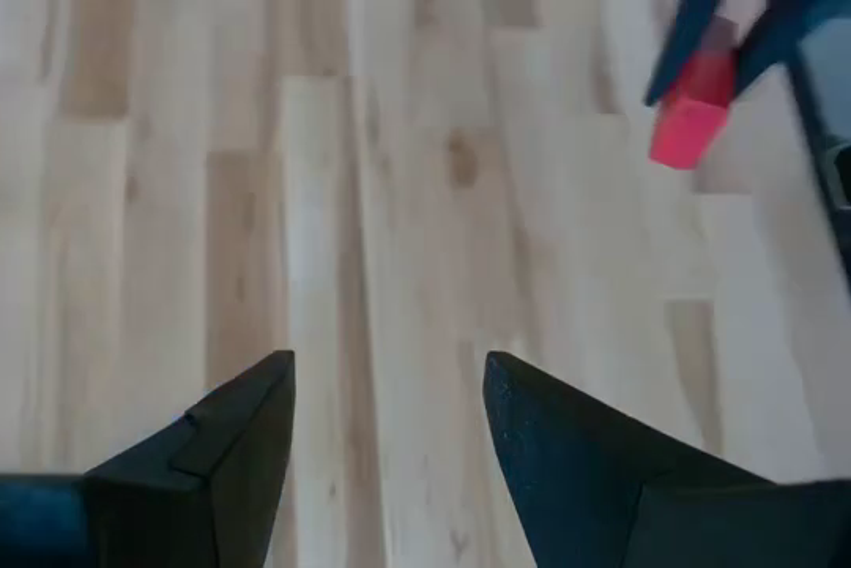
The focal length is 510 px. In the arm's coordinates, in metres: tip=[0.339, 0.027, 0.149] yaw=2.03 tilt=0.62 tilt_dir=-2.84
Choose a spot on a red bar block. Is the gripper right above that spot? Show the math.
Red bar block: at (700, 97)
Where the gripper would land: (337, 407)
Offset right in the image ≈ 0.106 m
Offset up in the image ≈ 0.093 m
Image right, in the arm's axes = (cos(yaw), sin(yaw)) = (cos(2.03), sin(2.03)) = (-0.443, 0.896)
Image up, in the arm's axes = (-sin(yaw), cos(yaw)) = (-0.896, -0.443)
Move = offset right × image right + offset up × image up = 0.106 × (-0.443, 0.896) + 0.093 × (-0.896, -0.443) = (-0.130, 0.054) m
Target = tip + move = (0.339, 0.027) + (-0.130, 0.054) = (0.209, 0.081) m
Length of the move = √((-0.130)² + 0.054²) = 0.141 m
Lined up (within 0.02 m)? 0.141 ≥ 0.02, so no
